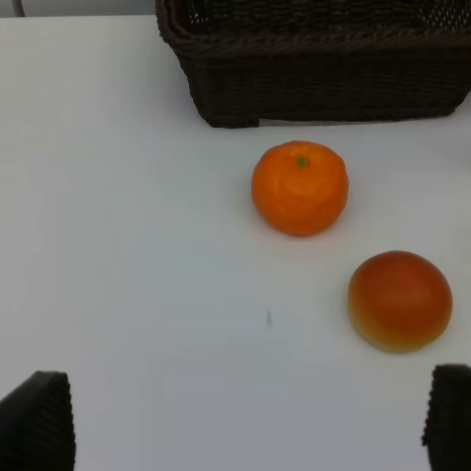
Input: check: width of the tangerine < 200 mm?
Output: yes
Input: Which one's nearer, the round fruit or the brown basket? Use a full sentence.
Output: In the comparison between the round fruit and the brown basket, the closer to the camera is the round fruit.
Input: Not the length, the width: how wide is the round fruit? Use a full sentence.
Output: The breadth of the round fruit is about 60 mm.
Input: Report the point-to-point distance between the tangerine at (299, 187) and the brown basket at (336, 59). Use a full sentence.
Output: As the crow flies, the tangerine to the brown basket is 106 mm.
